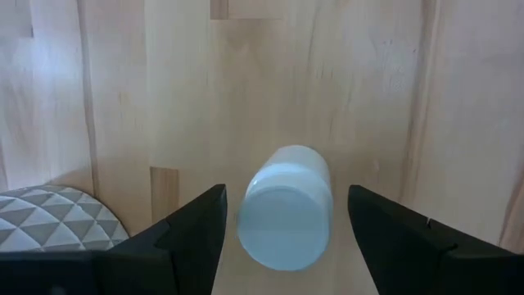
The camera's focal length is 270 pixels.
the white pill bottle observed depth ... 10.3 centimetres.
